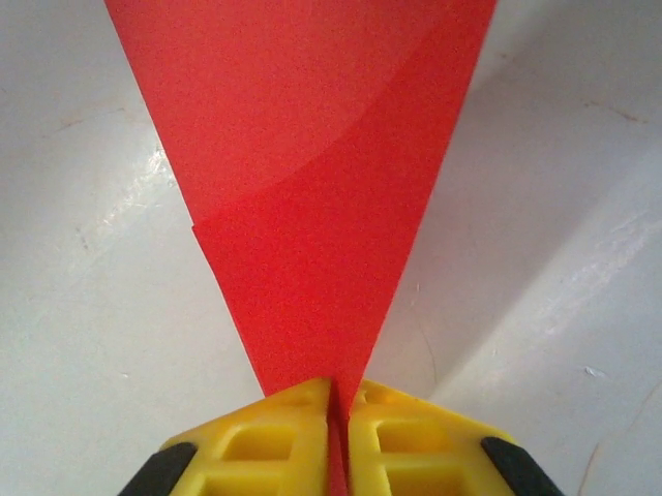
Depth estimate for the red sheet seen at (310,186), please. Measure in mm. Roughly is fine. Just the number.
108
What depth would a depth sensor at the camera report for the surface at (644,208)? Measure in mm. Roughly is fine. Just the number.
101
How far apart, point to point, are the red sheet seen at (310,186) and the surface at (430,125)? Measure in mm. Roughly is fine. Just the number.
35
